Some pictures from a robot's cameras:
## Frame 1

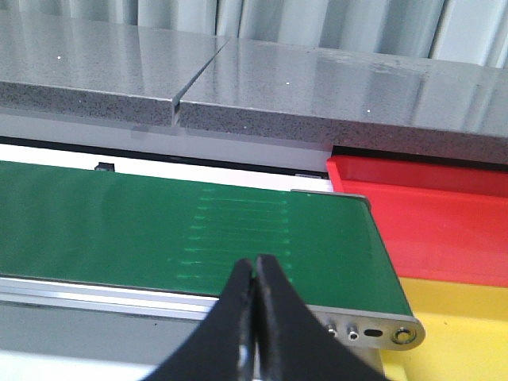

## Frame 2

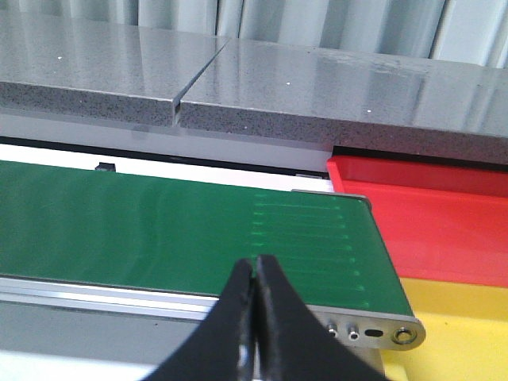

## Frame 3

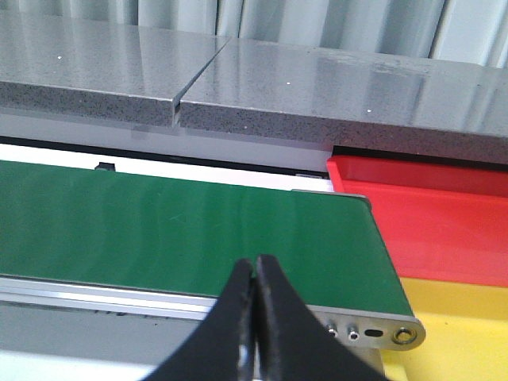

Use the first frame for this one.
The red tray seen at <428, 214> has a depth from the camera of 0.488 m.
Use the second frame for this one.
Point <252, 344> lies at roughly 0.081 m from the camera.
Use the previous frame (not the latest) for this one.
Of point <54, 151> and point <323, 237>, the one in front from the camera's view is point <323, 237>.
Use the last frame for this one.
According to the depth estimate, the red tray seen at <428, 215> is 0.486 m from the camera.
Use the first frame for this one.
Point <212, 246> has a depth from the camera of 0.289 m.
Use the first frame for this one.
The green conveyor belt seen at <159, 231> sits 0.297 m from the camera.
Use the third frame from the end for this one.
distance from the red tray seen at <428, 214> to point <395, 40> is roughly 0.665 m
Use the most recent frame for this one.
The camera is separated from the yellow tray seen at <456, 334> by 0.316 m.
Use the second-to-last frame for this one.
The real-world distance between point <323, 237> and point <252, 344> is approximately 0.234 m.
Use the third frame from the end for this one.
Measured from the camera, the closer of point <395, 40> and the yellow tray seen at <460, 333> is the yellow tray seen at <460, 333>.
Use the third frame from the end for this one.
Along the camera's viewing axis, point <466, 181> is 0.532 m out.
